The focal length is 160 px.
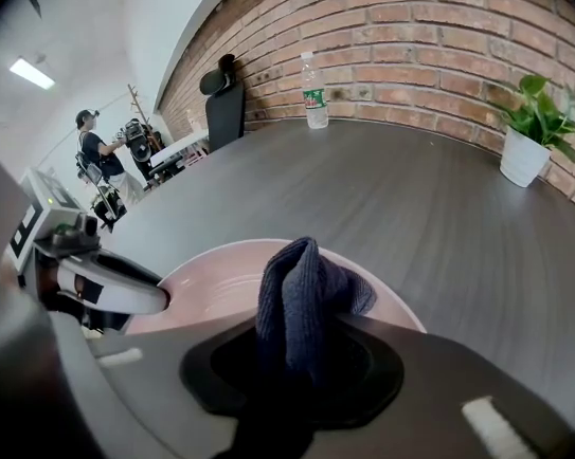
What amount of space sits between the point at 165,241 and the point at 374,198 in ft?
1.102

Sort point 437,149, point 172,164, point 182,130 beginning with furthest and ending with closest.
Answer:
point 182,130
point 172,164
point 437,149

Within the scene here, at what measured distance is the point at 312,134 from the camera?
1.366 feet

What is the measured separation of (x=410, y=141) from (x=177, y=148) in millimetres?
1427

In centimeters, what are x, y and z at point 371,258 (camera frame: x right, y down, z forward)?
(8.1, 2.8, 14.2)

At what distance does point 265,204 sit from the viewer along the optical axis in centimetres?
23.8

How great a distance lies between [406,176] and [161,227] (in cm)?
45.2

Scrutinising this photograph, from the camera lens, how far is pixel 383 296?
0.102 m

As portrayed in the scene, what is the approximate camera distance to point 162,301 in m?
0.121

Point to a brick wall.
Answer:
(434,28)

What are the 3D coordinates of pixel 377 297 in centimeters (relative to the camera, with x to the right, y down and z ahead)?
(6.7, 5.2, 10.5)

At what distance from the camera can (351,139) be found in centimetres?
34.4

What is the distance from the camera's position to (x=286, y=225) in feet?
0.649

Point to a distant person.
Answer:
[93,143]

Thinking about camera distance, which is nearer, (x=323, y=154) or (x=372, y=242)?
(x=372, y=242)

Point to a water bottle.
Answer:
[315,91]

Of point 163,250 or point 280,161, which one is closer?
point 163,250

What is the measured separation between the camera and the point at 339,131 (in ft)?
1.295

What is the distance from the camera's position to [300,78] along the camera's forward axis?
0.476 meters

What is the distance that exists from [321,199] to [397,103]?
435 mm
